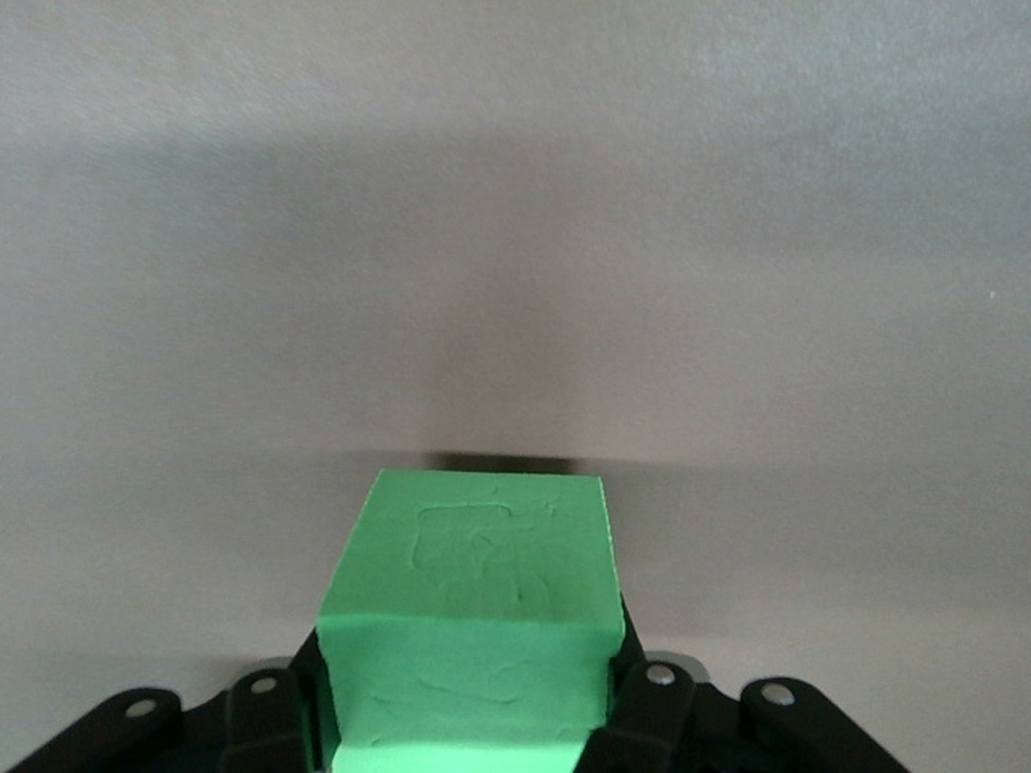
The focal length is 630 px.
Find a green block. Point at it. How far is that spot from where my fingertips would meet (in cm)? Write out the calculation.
Where the fingertips would meet: pixel (478, 616), depth ≈ 16.4 cm
Green block: pixel (471, 627), depth ≈ 11.9 cm
Forward = object depth - fingertip depth = 11.9 - 16.4 = -4.5 cm
Right of the fingertips ≈ 0.2 cm
Down from the fingertips ≈ -1.4 cm
Straight-line distance = √(forward² + right² + down²) = √((-4.5)² + 0.2² + (-1.4)²) = 4.7 cm
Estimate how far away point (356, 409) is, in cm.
18.4
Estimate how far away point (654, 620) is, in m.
0.204
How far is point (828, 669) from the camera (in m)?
0.206
